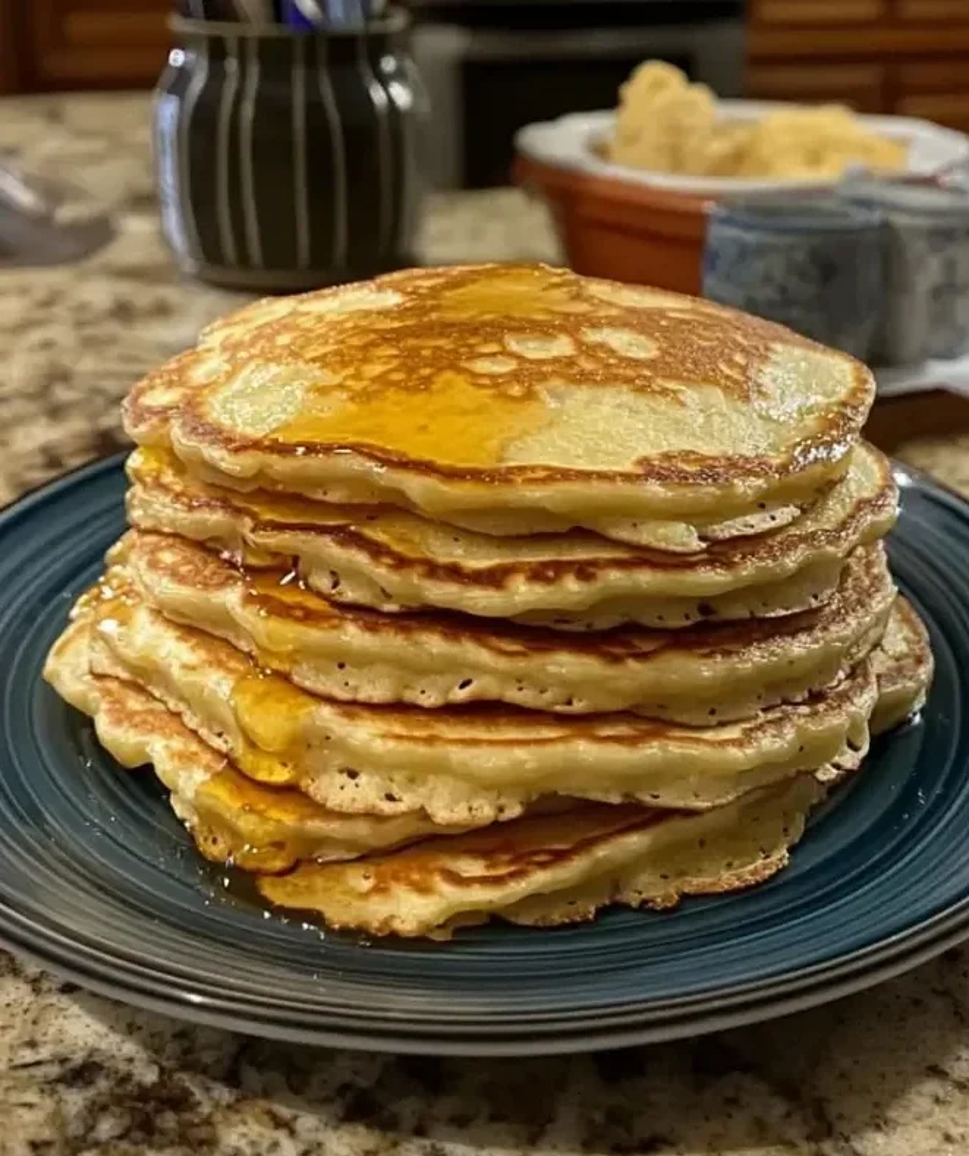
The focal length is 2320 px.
camera depth of the yellow food in bowl located at column 736, row 145: 809 mm
the terracotta bowl located at column 669, row 202 behind the golden brown pancake located at column 459, row 736 (depth): 295 mm
lens-to-pixel column 881, row 512 distance: 511 mm
the top pancake located at column 512, row 400-pixel column 271, row 106 closer to camera: the top pancake located at column 512, row 400
depth to pixel column 609, row 717: 482 mm
measured depth of pixel column 758, row 613: 490 mm
